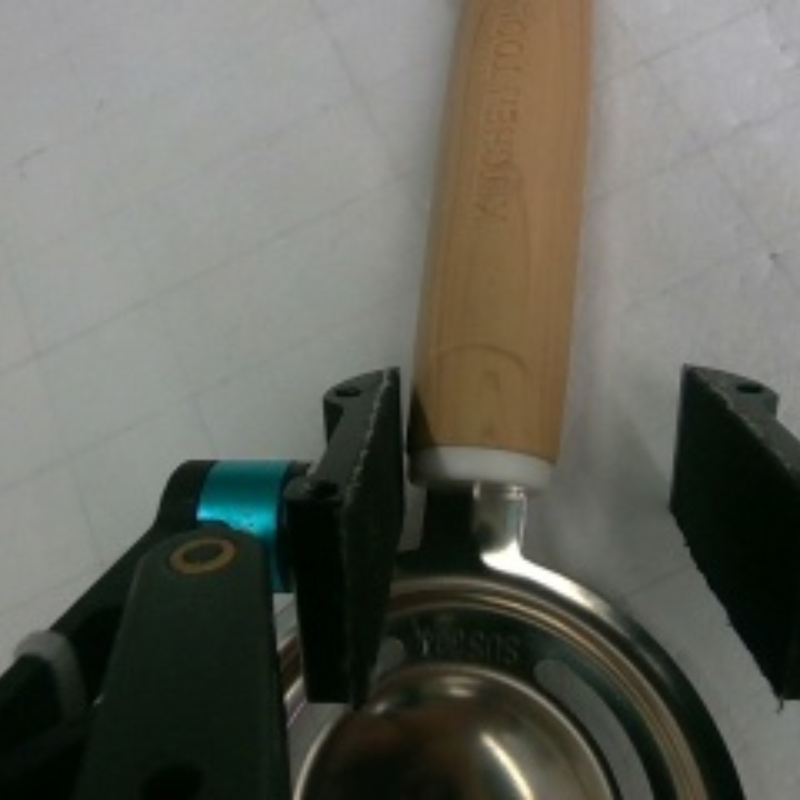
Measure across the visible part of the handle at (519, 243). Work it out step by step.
Physical size ≈ 2.2 cm
Opposite edges: (430, 236), (579, 249)
Size in pixels = √((579 − 430)² + (249 − 236)²) = 150 px
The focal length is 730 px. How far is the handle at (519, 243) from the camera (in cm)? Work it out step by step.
Depth = focal length × physical size ÷ size in pixels = 730 × 2.2 ÷ 150 = 10.7 cm
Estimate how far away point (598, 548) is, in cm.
10.7
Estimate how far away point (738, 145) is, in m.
0.121
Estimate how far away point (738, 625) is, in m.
0.078
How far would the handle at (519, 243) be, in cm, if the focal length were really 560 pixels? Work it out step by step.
Depth = focal length × physical size ÷ size in pixels = 560 × 2.2 ÷ 150 = 8.2 cm
